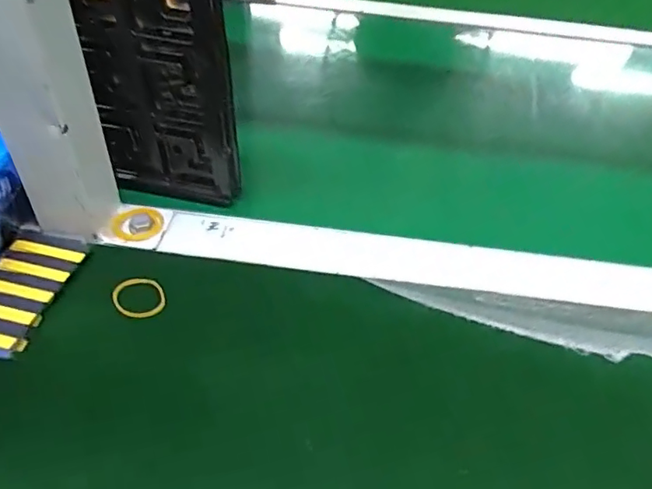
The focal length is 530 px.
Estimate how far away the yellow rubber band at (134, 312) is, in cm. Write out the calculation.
Edges: (110, 298), (166, 298)
Actual span ≈ 3.4 cm
Span in the image = 166 - 110 = 56 px
Distance = focal length * actual span / span in the image = 530 * 3.4 / 56 = 32.2 cm
